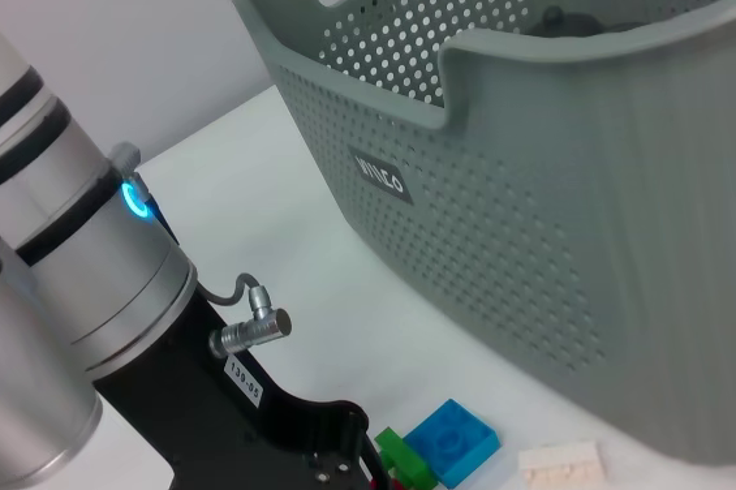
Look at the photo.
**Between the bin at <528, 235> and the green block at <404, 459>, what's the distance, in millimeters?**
128 mm

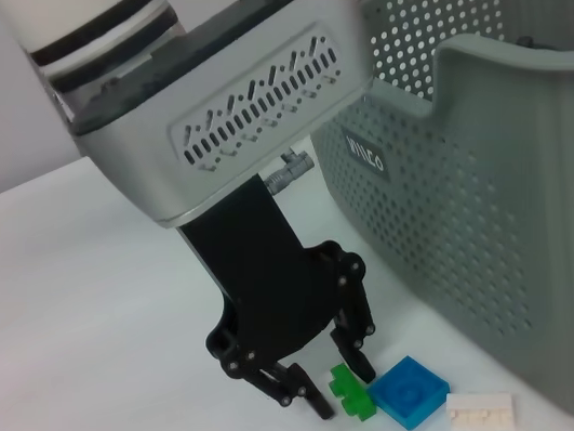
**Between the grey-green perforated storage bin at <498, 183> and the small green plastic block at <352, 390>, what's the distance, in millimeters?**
151 mm

